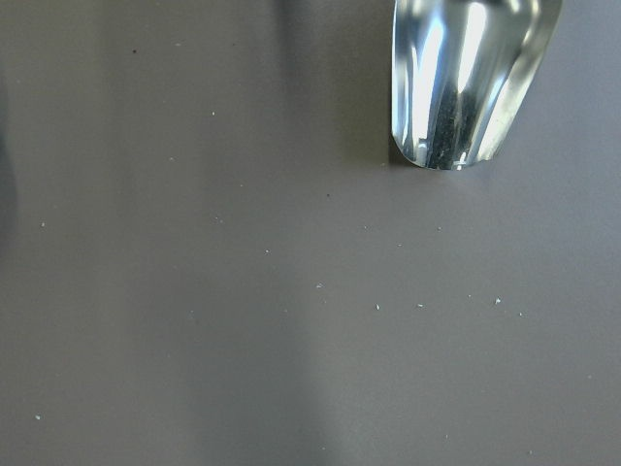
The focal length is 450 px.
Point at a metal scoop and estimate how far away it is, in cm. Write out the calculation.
Location: (467, 55)
Opposite edges: (392, 84), (529, 84)
Apparent span = 529 - 392 = 137 px
Real span ≈ 8.5 cm
Distance = focal length · real span / apparent span = 450 · 8.5 / 137 = 27.9 cm
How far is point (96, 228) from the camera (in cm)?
31.9
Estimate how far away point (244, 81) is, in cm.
31.5
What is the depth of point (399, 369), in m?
0.315
